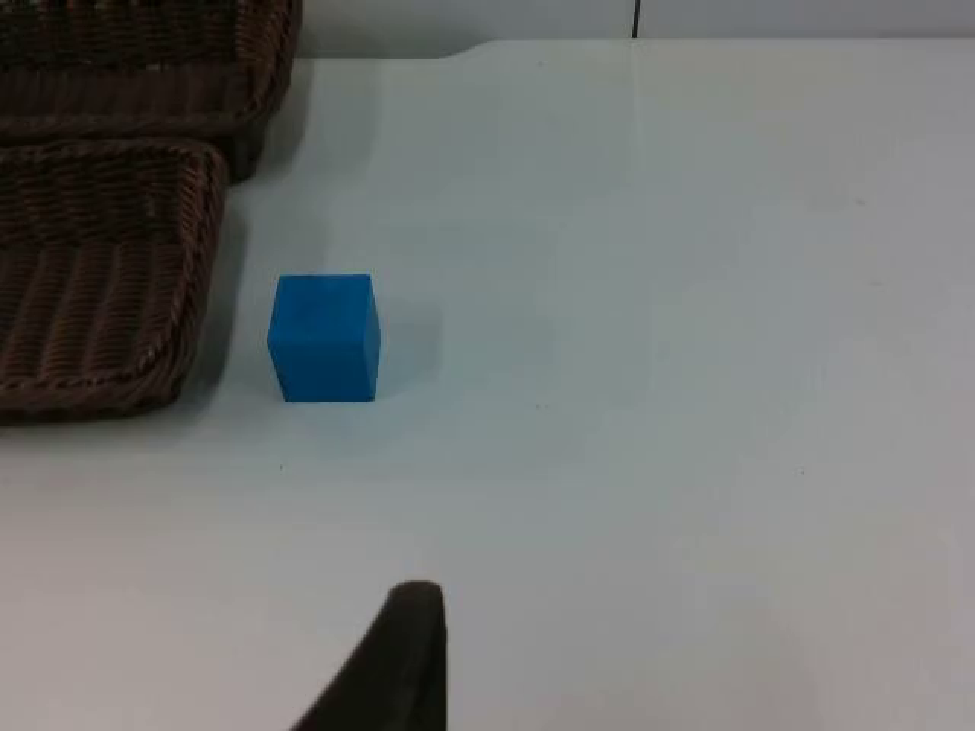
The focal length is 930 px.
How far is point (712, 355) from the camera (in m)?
0.52
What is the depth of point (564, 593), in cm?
42.7
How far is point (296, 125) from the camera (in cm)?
66.9
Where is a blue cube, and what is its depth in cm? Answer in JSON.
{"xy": [322, 337], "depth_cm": 46.6}
